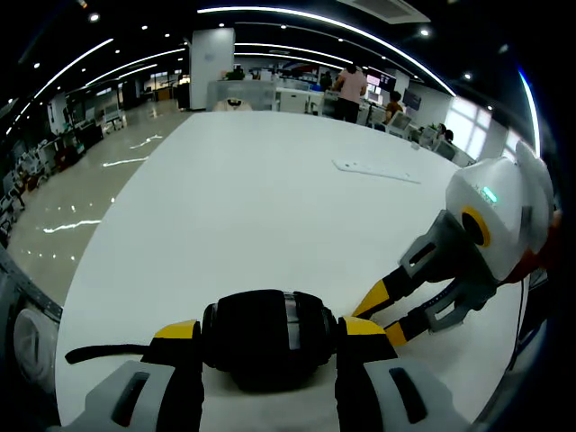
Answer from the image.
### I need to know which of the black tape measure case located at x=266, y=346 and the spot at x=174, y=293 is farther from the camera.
the spot at x=174, y=293

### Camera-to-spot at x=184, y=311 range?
about 155 mm

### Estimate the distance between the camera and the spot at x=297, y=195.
about 301 mm

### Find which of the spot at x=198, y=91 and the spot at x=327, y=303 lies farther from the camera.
the spot at x=198, y=91

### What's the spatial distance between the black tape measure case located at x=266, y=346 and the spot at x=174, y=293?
about 137 mm

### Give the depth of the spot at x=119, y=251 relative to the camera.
about 186 mm

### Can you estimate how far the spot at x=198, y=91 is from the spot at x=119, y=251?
about 5499 mm

